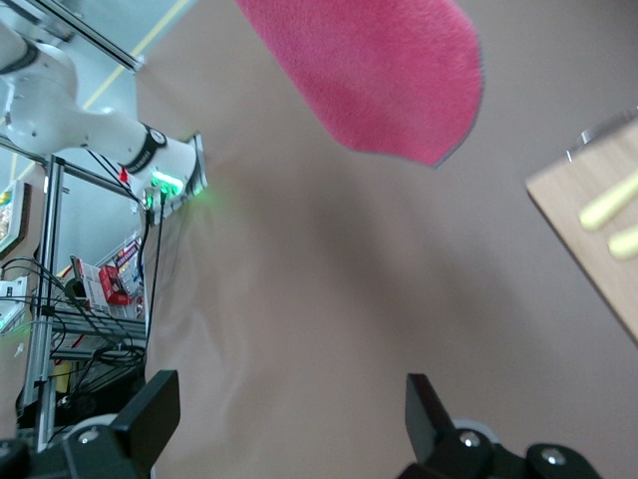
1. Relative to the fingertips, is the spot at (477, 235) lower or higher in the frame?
Higher
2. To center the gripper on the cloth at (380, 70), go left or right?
Right
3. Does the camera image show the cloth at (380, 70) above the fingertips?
Yes
